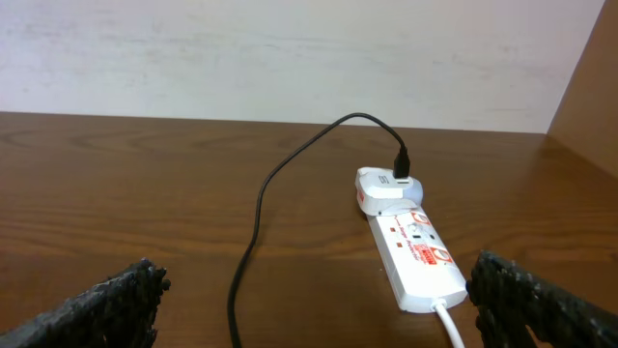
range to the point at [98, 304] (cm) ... 7.1
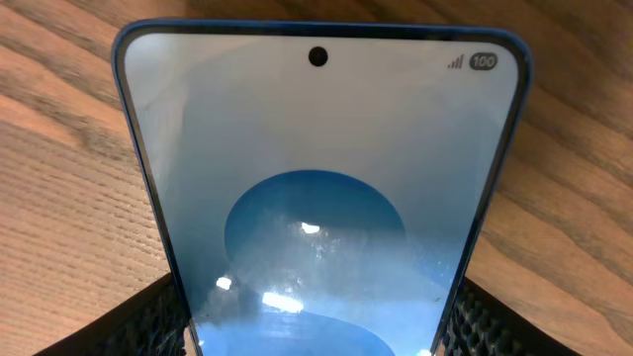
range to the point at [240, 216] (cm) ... 7.7
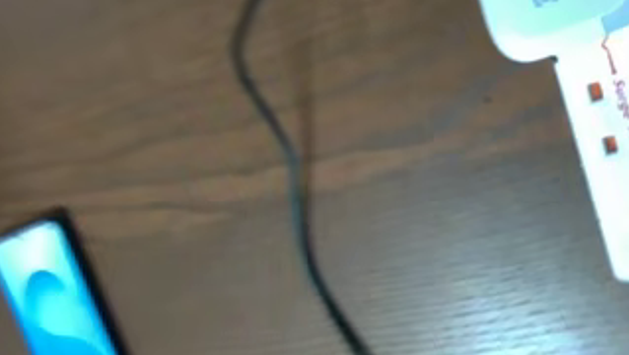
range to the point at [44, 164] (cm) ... 43.7
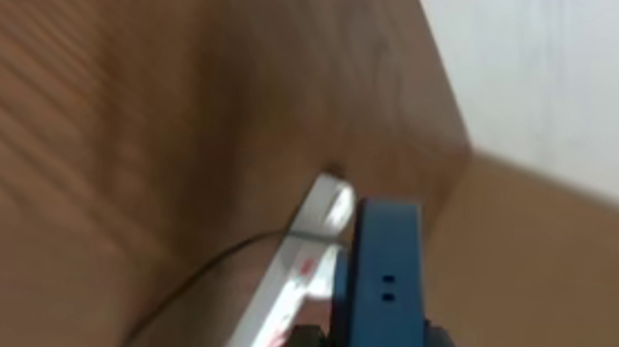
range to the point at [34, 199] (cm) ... 41.7
